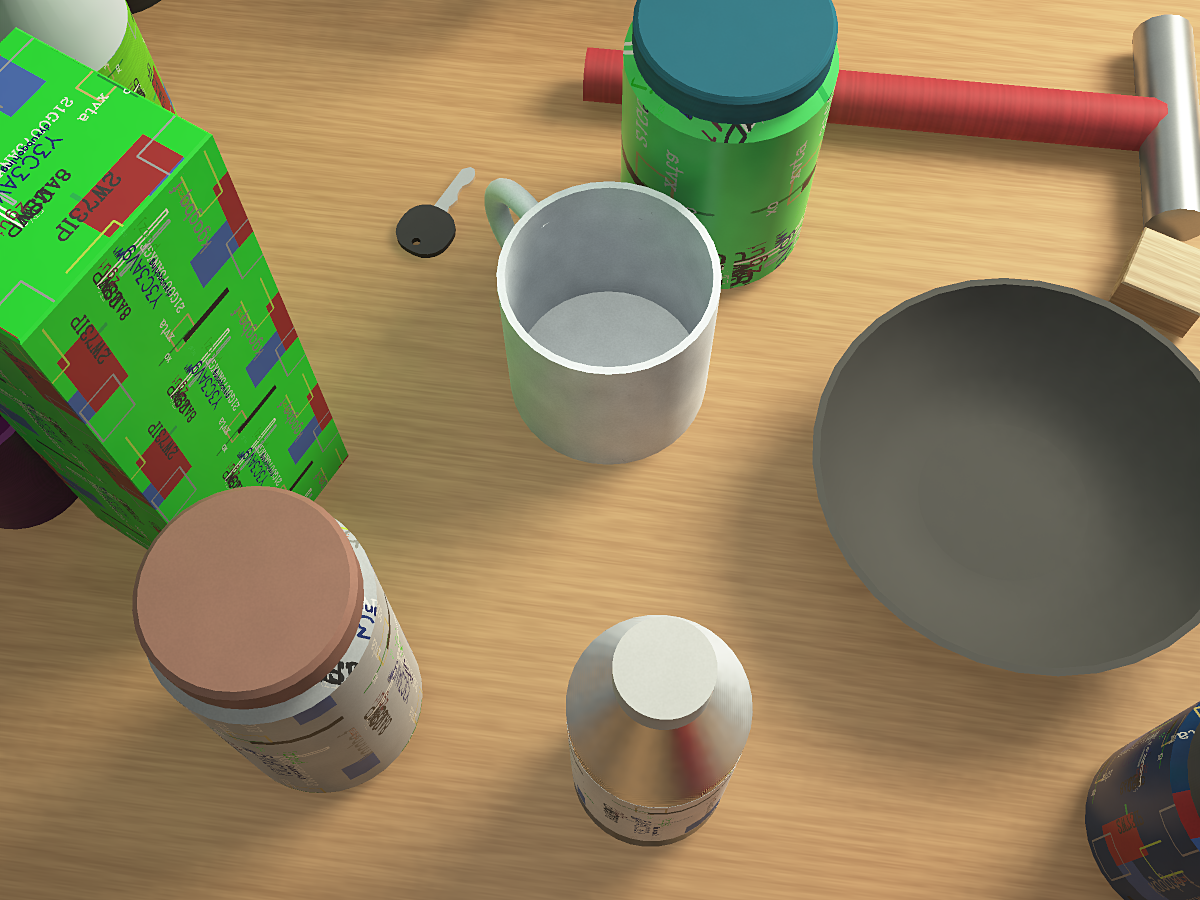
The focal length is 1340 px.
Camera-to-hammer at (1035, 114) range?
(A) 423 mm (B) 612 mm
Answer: (B)
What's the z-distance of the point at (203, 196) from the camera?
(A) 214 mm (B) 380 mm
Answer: (B)
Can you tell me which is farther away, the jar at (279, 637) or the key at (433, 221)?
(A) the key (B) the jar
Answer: (A)
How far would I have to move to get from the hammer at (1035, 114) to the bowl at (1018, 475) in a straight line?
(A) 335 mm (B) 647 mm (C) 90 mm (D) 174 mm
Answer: (D)
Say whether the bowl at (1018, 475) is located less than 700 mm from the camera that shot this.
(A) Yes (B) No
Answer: (A)
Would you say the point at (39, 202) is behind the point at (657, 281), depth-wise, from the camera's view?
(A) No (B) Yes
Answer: (A)
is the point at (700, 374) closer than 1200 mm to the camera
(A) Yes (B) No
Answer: (A)
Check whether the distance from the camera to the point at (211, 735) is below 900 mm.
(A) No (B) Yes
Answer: (B)
